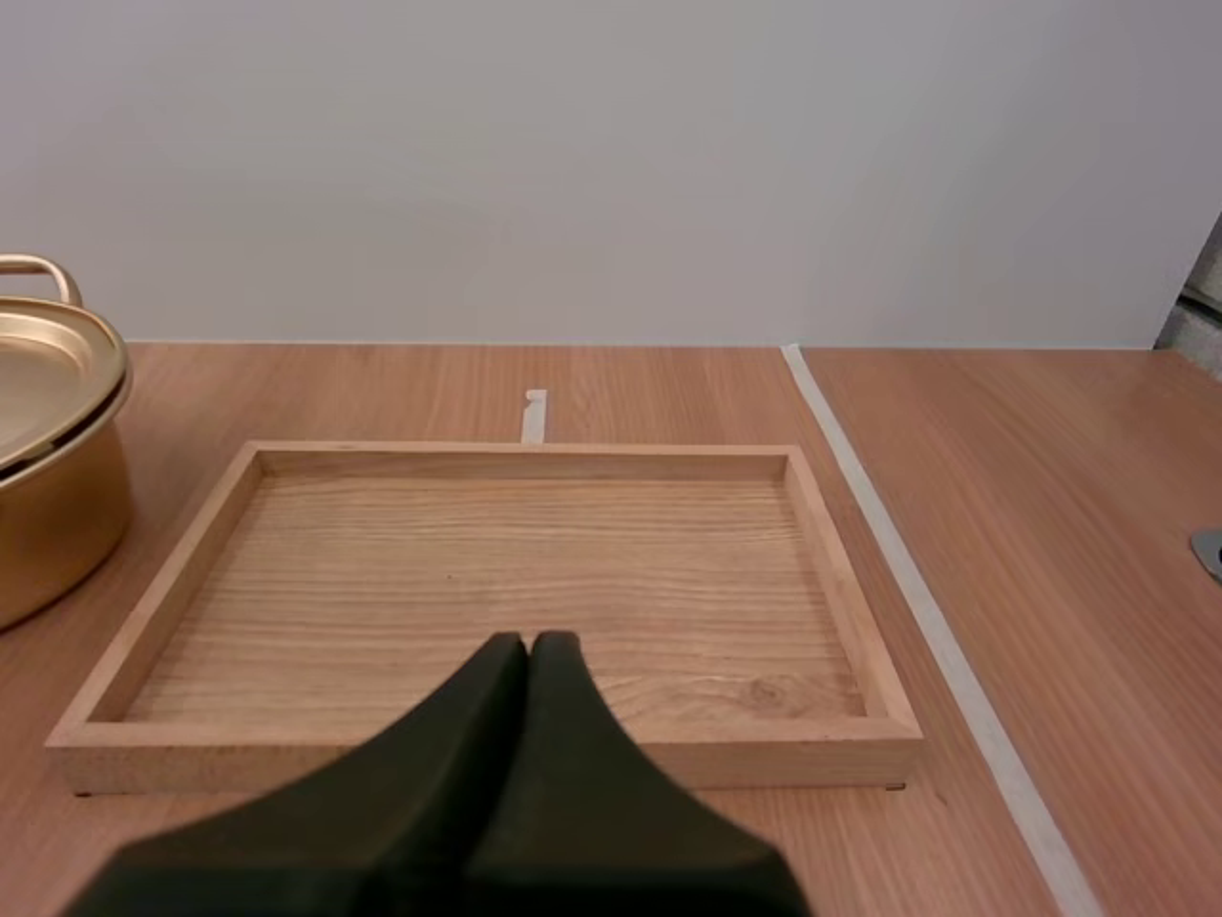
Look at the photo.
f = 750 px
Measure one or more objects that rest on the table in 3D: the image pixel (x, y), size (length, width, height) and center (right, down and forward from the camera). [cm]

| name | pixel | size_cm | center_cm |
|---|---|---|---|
| wooden tray | [715, 600] | [25.8, 16.1, 2.4] | [-3.6, 5.1, 28.9] |

